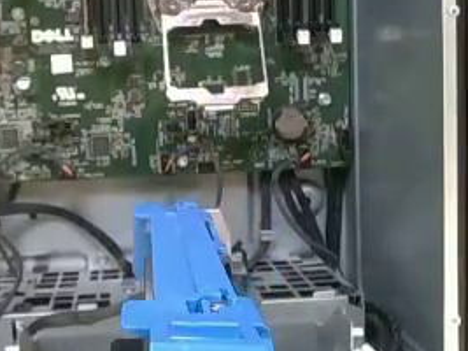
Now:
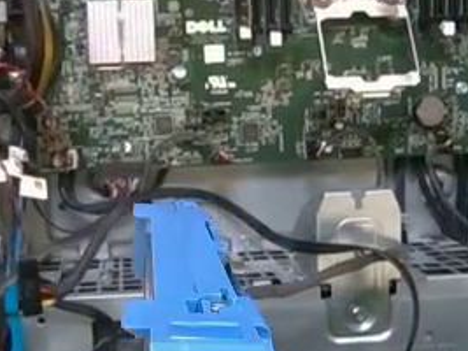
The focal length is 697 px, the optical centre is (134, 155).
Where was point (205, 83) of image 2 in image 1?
[53, 94]
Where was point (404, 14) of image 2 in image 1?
[257, 23]
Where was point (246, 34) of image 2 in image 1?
[88, 44]
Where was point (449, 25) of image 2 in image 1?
[304, 34]
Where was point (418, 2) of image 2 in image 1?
[275, 9]
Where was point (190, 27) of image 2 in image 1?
[35, 36]
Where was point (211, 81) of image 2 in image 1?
[59, 92]
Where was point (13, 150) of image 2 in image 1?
out of view
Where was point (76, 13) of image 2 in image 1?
out of view
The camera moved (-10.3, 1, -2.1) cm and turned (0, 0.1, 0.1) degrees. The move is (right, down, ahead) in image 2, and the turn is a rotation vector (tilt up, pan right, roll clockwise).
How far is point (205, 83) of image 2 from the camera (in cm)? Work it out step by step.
Same point in image 1: (53, 94)
Lens distortion: small
Corrected for the turn = (53, 94) rotated by (0, -0.1, -0.1) degrees = (52, 94)
Disparity in x = 52 - 205 = -153 px
Pixels from centre = 52 - 134 = -82 px
Depth = (focal length × move right - pixels from centre × move ahead) / disparity = (697 × (-10.3) - (-82) × (-2.1)) / (-153) = (-7179.1 - 172.2) / (-153) = -7351.3 / (-153) = 48.0 cm
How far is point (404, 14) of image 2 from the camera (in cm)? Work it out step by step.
Same point in image 1: (257, 23)
Lens distortion: small
Corrected for the turn = (257, 23) rotated by (0, -0.1, -0.1) degrees = (256, 23)
Disparity in x = 256 - 404 = -148 px
Pixels from centre = 256 - 134 = 122 px
Depth = (focal length × move right - pixels from centre × move ahead) / disparity = (697 × (-10.3) - 122 × (-2.1)) / (-148) = (-7179.1 - (-256.2)) / (-148) = -6922.9 / (-148) = 46.8 cm
